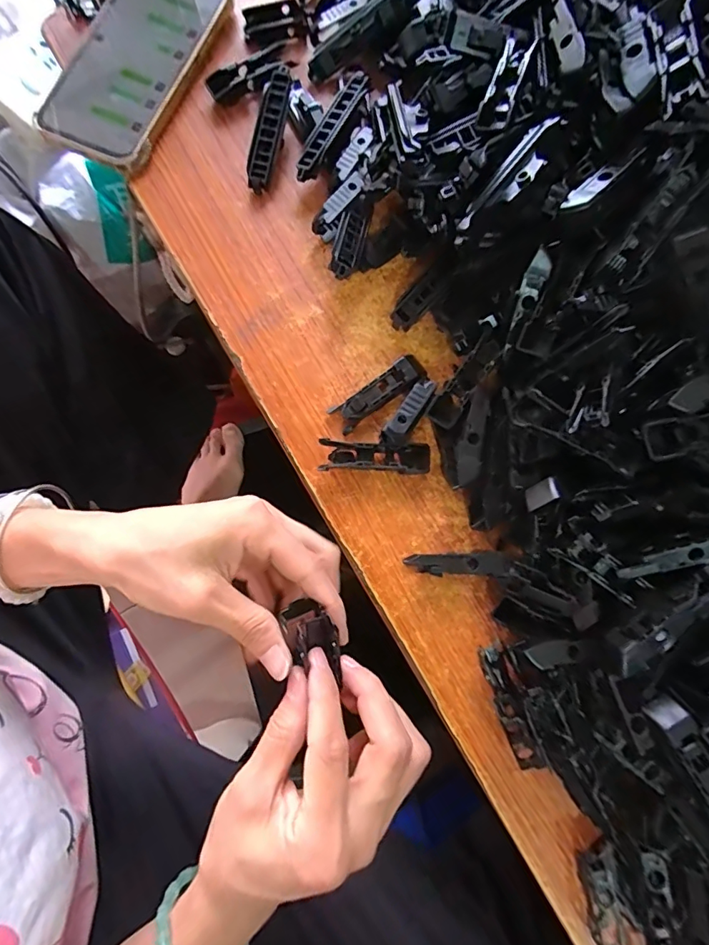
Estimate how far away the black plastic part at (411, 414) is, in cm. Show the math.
Endpoints: (431, 380), (387, 447)
Physical size ~ 5.0 cm
Size in the image = sqrt((431 - 387)**2 + (447 - 380)**2) = 80 px
Focal length ~ 480 px
Distance from the camera = focal length * physical size / size in the image = 480 * 5.0 / 80 = 30.0 cm
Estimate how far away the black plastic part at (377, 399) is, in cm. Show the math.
Endpoints: (342, 420), (420, 363)
Physical size ~ 6.2 cm
Size in the image = sqrt((420 - 342)**2 + (420 - 363)**2) = 97 px
Distance from the camera = focal length * physical size / size in the image = 480 * 6.2 / 97 = 30.7 cm
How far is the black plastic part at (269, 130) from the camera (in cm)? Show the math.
Endpoints: (284, 66), (255, 194)
Physical size ~ 9.1 cm
Size in the image = sqrt((284 - 255)**2 + (194 - 66)**2) = 131 px
Distance from the camera = focal length * physical size / size in the image = 480 * 9.1 / 131 = 33.3 cm
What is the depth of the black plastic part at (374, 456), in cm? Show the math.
Endpoints: (327, 455), (430, 460)
Physical size ~ 6.5 cm
Size in the image = sqrt((430 - 327)**2 + (460 - 455)**2) = 103 px
Distance from the camera = focal length * physical size / size in the image = 480 * 6.5 / 103 = 30.3 cm
